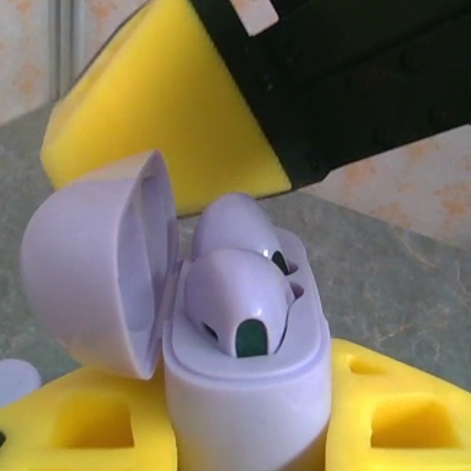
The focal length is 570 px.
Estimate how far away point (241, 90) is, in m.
0.136
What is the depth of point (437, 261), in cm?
67.6
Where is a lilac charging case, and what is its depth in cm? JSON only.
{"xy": [104, 275], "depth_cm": 6.0}
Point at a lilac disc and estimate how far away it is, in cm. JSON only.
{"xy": [9, 379], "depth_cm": 42.6}
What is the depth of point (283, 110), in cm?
14.7
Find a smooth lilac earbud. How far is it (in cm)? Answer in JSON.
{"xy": [239, 297], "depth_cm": 6.2}
